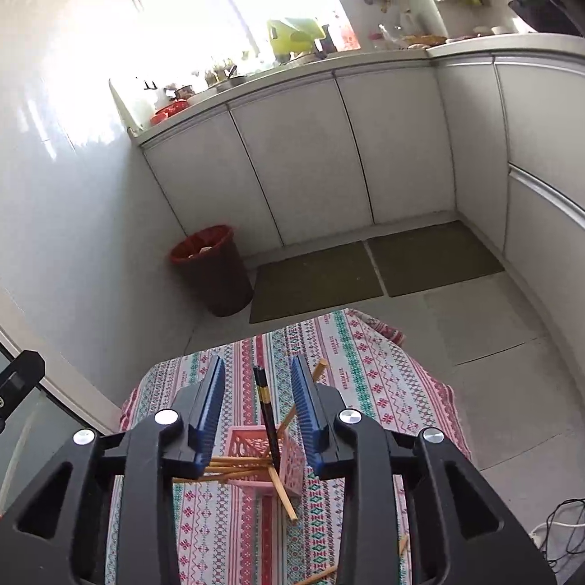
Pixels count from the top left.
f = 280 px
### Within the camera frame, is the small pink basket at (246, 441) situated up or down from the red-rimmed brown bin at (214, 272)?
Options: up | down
down

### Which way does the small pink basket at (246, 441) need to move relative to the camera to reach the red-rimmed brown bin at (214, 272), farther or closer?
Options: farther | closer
farther

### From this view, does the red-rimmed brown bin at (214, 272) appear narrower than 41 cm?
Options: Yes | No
Yes

